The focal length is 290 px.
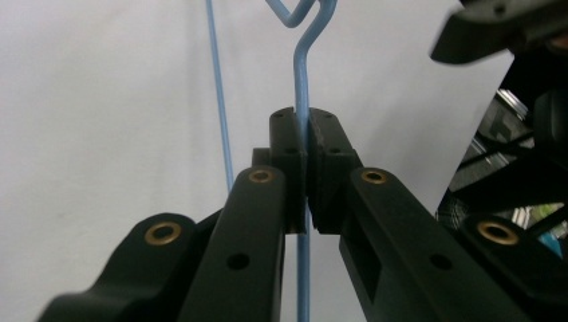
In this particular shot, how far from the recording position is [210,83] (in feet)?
0.801

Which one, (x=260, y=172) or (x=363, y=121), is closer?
(x=260, y=172)

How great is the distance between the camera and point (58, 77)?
20.3cm

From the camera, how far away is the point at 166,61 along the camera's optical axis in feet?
0.773

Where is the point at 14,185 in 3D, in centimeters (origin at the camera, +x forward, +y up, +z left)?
(17.7, -1.5, 16.6)

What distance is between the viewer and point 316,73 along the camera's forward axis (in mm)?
289

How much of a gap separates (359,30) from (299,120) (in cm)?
26.2

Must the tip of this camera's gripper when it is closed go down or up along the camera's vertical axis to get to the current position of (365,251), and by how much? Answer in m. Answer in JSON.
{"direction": "down", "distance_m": 0.029}

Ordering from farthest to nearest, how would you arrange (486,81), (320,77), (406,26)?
(486,81)
(406,26)
(320,77)

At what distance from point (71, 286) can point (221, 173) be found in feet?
0.379

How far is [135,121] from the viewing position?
21.4cm

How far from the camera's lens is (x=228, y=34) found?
0.264 metres

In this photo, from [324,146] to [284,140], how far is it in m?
0.015

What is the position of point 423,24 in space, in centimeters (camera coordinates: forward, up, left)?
(37.8, 17.8, -18.3)

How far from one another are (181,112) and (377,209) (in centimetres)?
19.7

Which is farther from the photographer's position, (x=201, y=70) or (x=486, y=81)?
(x=486, y=81)

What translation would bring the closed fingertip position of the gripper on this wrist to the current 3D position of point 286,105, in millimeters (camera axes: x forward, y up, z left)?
(157, 46, 3)

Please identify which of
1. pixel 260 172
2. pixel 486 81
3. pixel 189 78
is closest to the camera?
pixel 260 172

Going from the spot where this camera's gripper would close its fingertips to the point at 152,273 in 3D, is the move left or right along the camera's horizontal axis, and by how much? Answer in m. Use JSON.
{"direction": "left", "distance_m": 0.029}

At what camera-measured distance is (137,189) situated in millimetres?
201

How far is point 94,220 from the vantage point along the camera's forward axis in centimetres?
18.7

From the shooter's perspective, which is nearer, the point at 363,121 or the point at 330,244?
the point at 330,244

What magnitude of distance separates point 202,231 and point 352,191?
40 mm

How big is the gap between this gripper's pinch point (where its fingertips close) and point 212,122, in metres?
0.144

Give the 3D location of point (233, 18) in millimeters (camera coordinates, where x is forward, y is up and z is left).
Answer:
(271, 134, 47)

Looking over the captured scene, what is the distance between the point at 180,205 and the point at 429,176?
24.8 cm

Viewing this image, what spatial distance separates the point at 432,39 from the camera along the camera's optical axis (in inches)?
14.79
